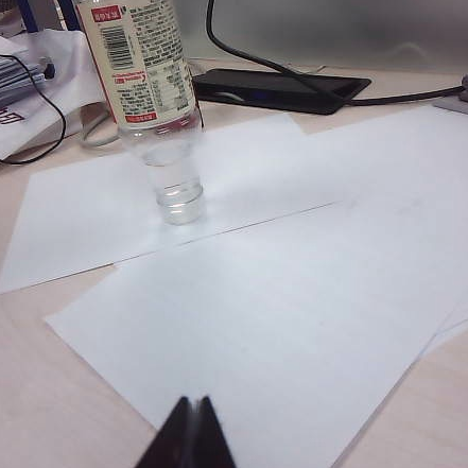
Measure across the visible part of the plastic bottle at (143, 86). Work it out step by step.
True size: about 6.2 cm
Opposite edges: (107, 99), (189, 72)
Apparent size = sqrt((189 - 107)^2 + (99 - 72)^2) = 86 px
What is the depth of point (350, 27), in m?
0.638
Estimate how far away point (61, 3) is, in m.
0.804
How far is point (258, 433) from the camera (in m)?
0.239
